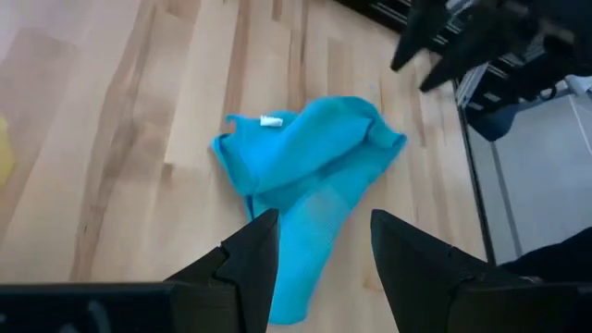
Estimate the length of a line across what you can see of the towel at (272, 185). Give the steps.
Physical span ~ 14.0 cm
Opposite edges: (215, 152), (341, 225)
Apparent span = sqrt((341 - 215)**2 + (225 - 152)**2) = 146 px
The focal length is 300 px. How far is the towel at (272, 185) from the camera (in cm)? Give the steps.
Distance = focal length * physical span / apparent span = 300 * 14.0 / 146 = 28.8 cm
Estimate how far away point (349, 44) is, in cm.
45.3
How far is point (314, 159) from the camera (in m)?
0.314
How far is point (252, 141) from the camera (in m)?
0.294
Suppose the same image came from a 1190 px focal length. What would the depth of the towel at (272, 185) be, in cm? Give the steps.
Distance = focal length * physical span / apparent span = 1190 * 14.0 / 146 = 114.1 cm
